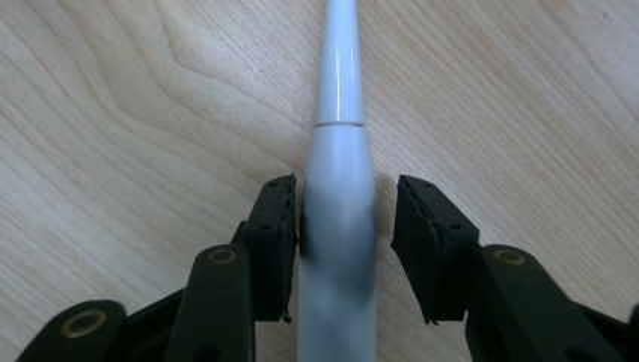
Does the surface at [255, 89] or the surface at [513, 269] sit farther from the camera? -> The surface at [255, 89].
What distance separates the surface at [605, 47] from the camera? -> 11.8 cm.
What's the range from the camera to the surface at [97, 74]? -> 11.0 cm.
